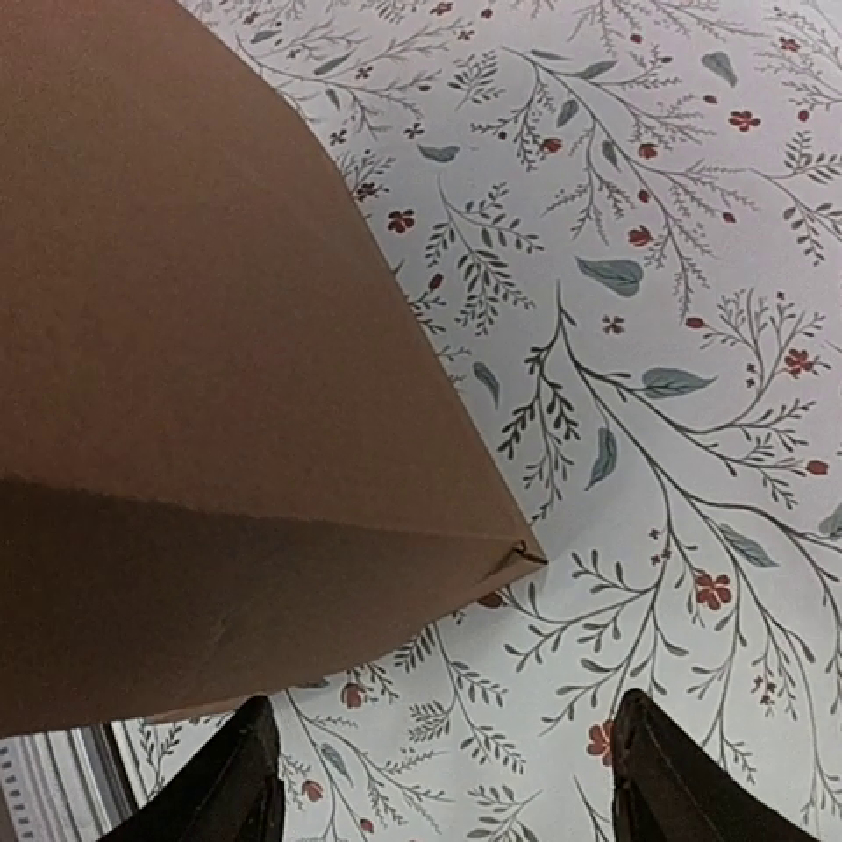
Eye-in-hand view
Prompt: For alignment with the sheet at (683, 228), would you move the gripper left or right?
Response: right

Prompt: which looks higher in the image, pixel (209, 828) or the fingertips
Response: the fingertips

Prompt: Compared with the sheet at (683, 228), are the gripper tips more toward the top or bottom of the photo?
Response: bottom

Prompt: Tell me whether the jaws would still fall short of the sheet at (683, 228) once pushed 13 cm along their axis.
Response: yes

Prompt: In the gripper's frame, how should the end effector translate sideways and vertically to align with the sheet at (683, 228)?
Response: 11.9 cm right; 6.0 cm up

